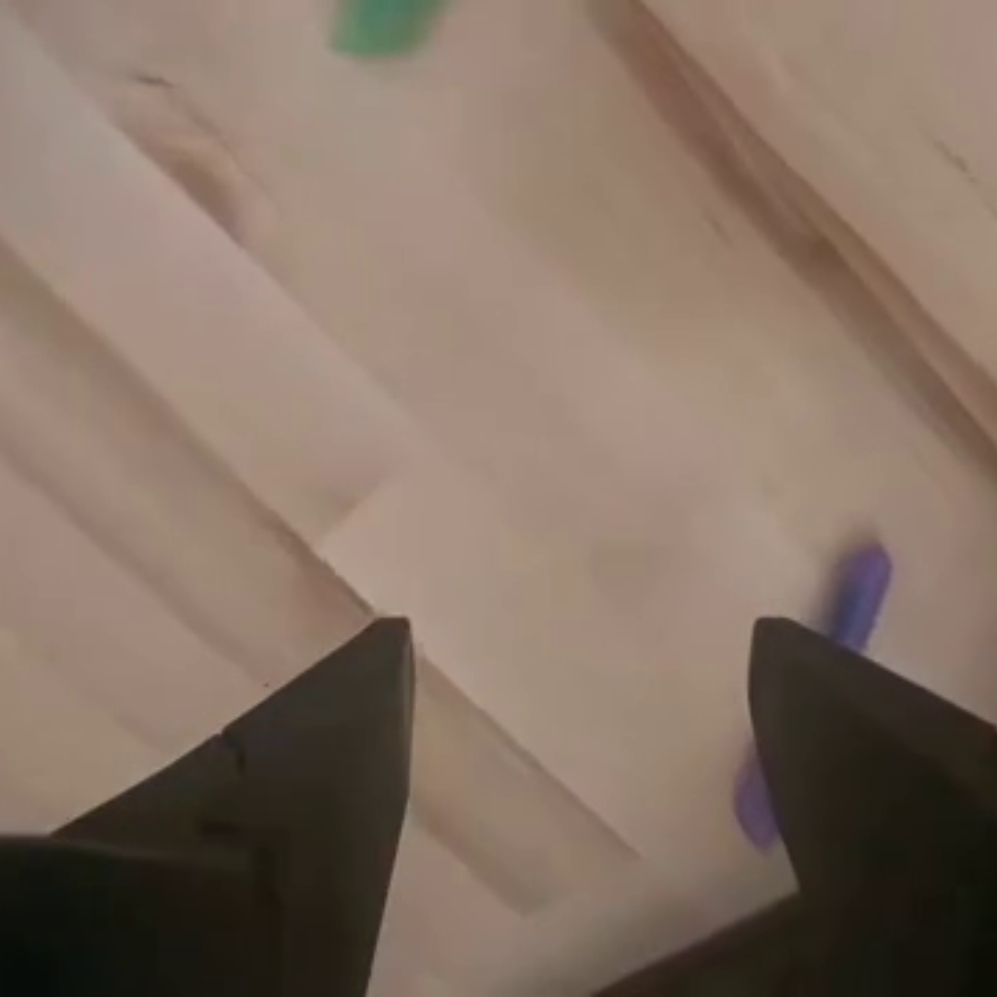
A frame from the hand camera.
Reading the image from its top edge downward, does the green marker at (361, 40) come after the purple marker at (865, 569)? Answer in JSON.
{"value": "no"}
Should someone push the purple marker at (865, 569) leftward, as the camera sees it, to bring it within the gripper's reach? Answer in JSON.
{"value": "yes"}
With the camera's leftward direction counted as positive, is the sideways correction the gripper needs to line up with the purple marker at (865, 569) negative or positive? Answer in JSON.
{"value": "negative"}
